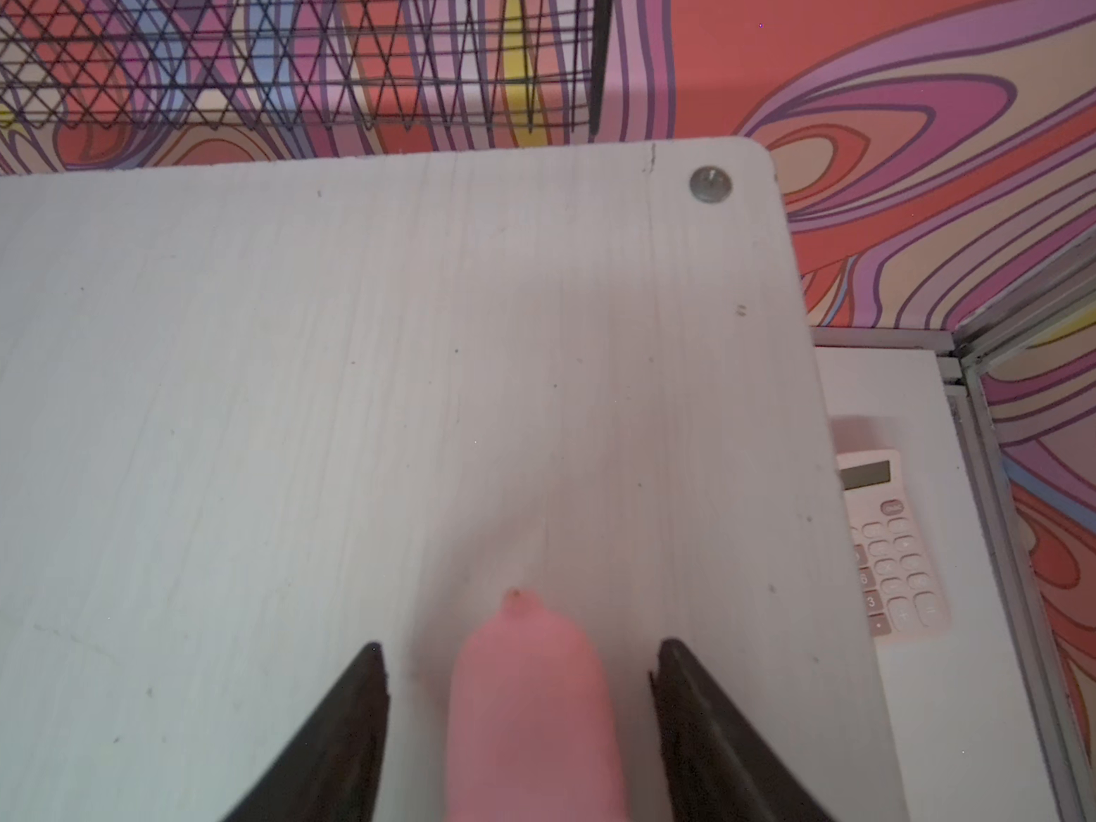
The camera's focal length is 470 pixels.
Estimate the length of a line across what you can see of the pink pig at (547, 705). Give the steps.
Physical span ≈ 2.8 cm
Edges: (450, 705), (611, 705)
Span in the image = 611 - 450 = 161 px
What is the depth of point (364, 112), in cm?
37.4
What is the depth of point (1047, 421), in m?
0.43
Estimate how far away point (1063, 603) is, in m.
0.40
